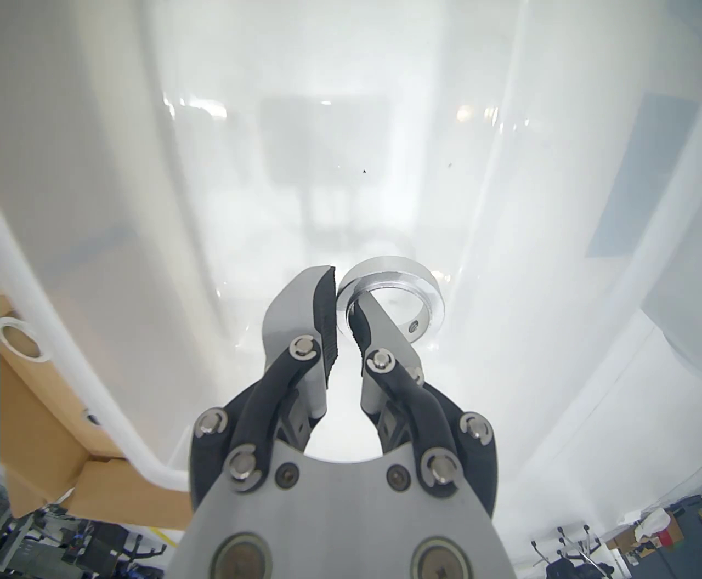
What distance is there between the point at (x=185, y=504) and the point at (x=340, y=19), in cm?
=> It comes to 44 centimeters.
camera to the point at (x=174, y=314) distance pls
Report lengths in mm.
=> Its depth is about 183 millimeters.
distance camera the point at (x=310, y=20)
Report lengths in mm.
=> Maybe 110 millimeters.
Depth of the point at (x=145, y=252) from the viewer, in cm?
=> It's roughly 16 centimeters from the lens.
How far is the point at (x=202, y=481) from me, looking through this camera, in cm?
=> It's about 6 centimeters away.
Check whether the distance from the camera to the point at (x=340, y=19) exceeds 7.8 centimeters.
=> Yes
